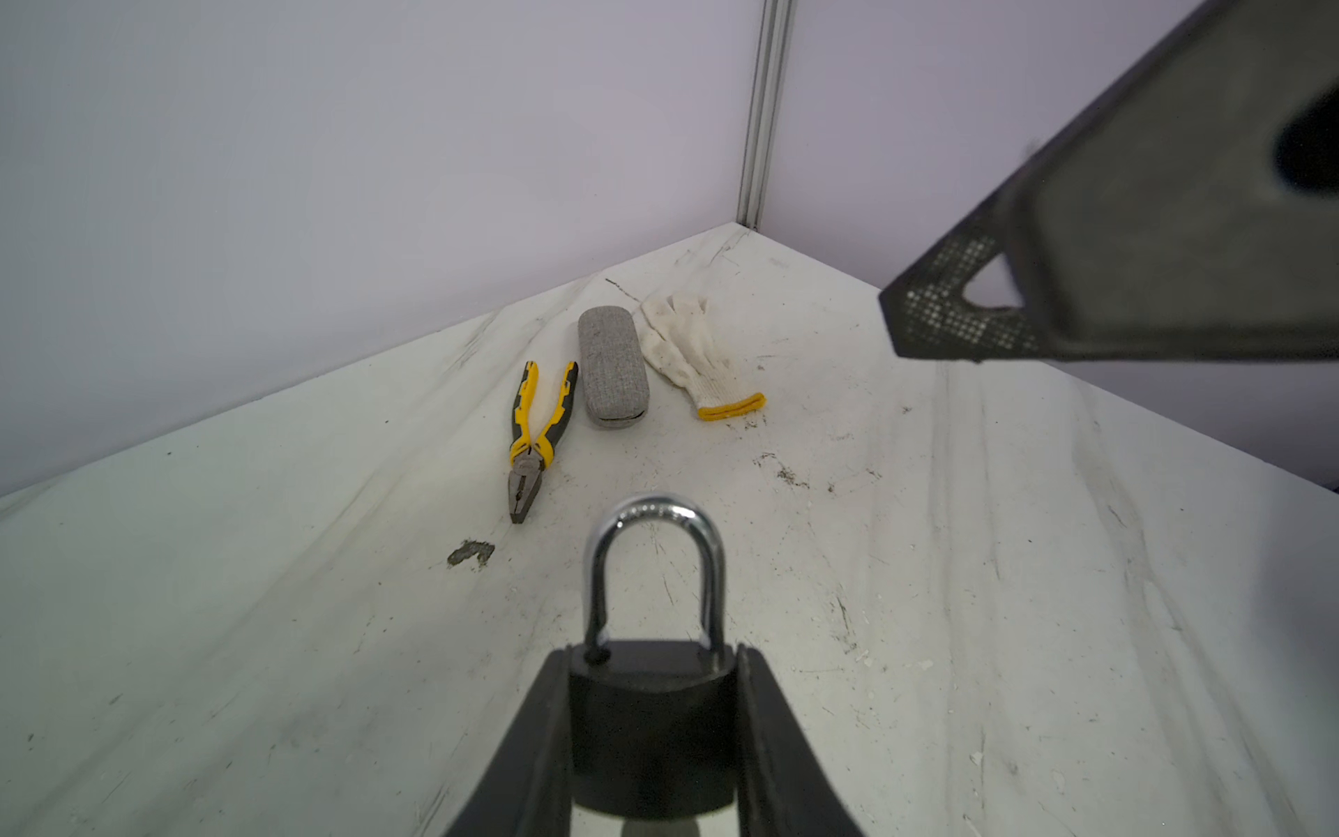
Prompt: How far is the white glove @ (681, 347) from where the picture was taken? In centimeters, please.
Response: 50.2 centimeters.

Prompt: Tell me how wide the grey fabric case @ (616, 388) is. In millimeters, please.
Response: 59 millimeters.

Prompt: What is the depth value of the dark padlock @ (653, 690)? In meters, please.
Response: 0.084 meters.

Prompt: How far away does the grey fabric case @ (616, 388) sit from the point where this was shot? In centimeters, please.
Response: 41.7 centimeters.

